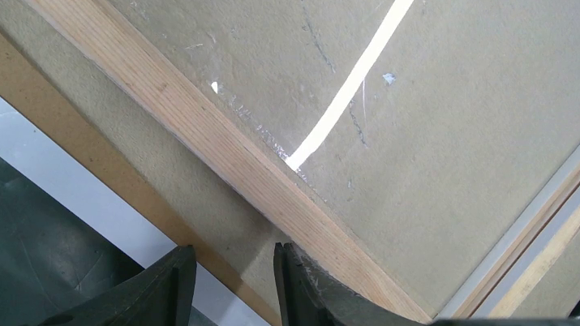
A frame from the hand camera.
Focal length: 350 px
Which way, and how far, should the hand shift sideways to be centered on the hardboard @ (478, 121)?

About 0.128 metres right.

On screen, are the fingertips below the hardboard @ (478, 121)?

Yes.

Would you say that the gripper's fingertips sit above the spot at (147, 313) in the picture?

Yes.

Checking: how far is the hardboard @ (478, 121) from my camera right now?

I'd say 0.186 metres.

